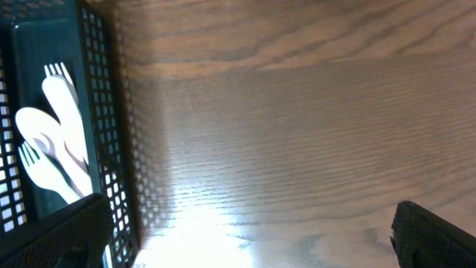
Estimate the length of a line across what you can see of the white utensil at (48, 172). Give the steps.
Actual size ≈ 2.6 cm
Edges: (36, 184), (55, 167)
Size in the image = √((55 - 36)² + (184 - 167)²) = 25 px
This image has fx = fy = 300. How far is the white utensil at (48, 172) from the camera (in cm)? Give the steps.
Distance from the camera = focal length · actual size / size in the image = 300 · 2.6 / 25 = 31.2 cm
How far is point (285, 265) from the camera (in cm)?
32.1
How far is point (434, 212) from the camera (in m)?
0.316
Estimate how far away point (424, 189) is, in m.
0.316
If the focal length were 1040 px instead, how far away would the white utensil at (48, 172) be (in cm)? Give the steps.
Distance from the camera = focal length · actual size / size in the image = 1040 · 2.6 / 25 = 108.2 cm
